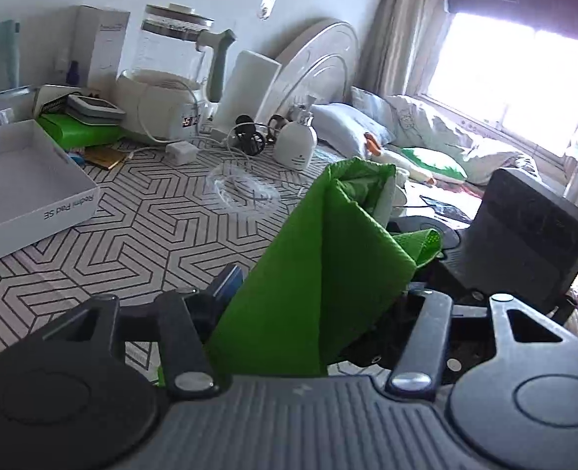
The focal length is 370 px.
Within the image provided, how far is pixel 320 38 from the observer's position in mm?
1385

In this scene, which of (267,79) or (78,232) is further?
(267,79)

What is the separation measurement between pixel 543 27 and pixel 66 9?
2750mm

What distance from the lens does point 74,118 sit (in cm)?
45.7

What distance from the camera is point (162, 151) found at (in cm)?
58.6

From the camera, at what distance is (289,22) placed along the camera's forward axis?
3.942 feet

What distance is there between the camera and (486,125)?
8.106 ft

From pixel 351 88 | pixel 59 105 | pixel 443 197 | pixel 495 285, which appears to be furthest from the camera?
pixel 351 88

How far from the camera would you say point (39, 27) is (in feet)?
1.332

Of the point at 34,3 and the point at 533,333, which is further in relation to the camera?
the point at 34,3

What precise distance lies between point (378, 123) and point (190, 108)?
1636mm

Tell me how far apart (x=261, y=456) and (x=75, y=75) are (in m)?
0.615

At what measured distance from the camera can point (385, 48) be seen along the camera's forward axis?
2.335 metres

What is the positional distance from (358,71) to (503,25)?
1253 mm

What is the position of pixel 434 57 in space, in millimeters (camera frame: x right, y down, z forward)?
(1106, -1319, 2416)

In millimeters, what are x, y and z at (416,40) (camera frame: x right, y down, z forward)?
(928, -1385, 2290)

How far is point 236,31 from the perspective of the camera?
937 millimetres
